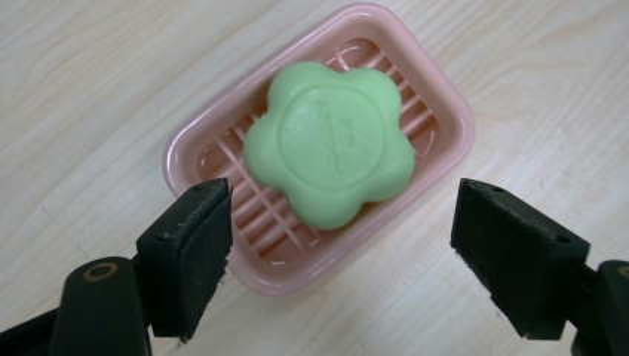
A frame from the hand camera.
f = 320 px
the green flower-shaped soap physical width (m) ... 0.06
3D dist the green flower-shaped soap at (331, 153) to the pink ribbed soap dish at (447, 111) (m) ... 0.06
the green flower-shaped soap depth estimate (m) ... 0.12
